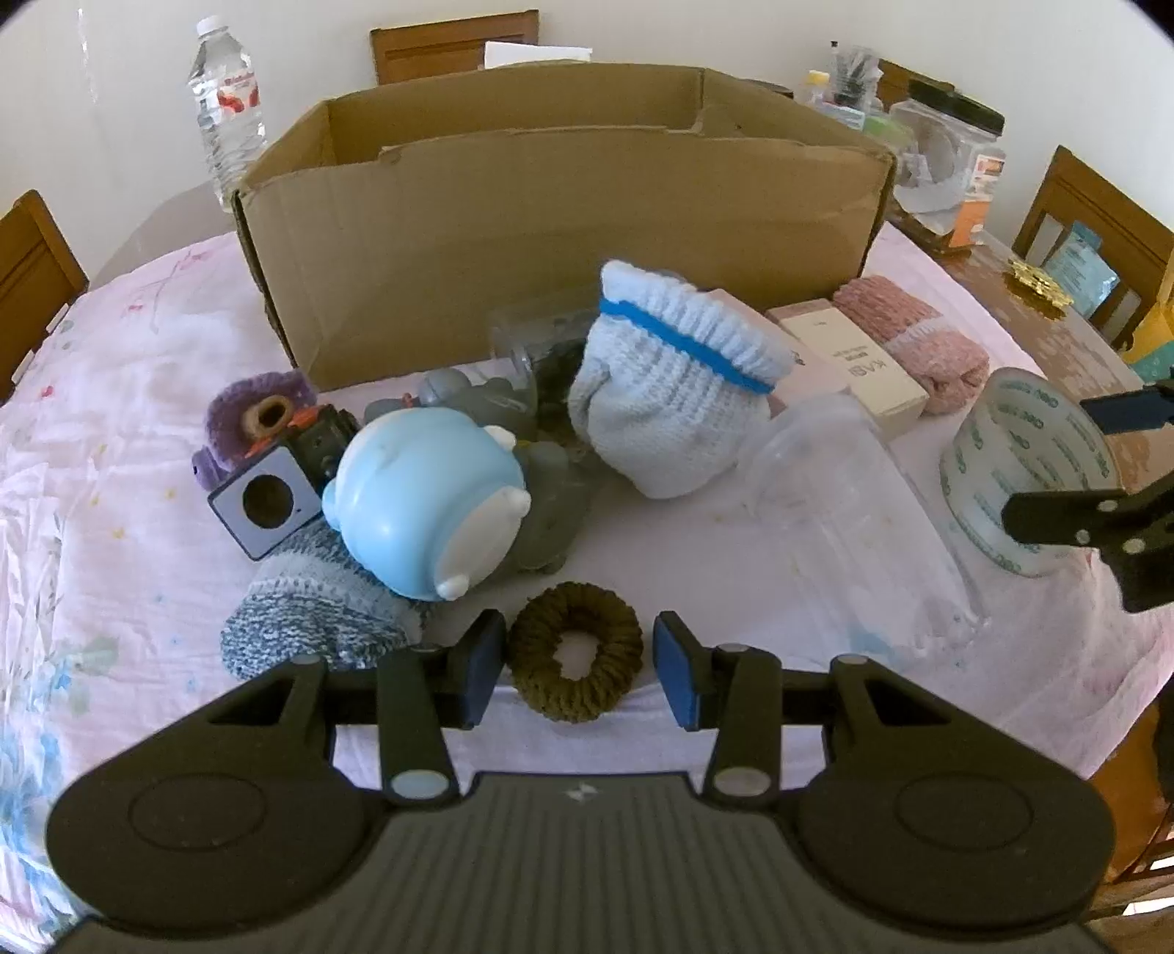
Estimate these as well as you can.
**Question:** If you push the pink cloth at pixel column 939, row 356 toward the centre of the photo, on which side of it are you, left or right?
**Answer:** right

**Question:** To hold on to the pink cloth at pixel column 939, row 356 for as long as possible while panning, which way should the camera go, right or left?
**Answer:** right

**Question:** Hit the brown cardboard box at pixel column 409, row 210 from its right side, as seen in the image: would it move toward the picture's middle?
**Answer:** no

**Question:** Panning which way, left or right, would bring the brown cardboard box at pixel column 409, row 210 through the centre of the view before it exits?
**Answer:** left

